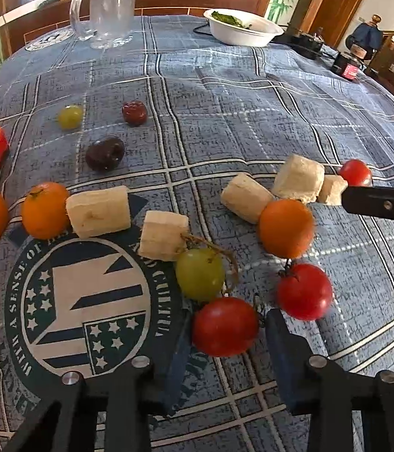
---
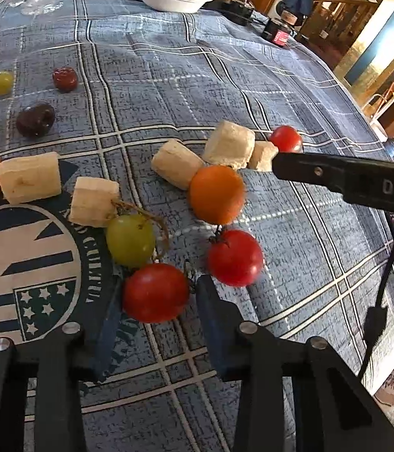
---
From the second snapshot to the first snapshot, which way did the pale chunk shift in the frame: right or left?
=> Right
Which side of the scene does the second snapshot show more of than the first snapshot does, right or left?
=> Right
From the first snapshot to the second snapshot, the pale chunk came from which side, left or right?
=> Right
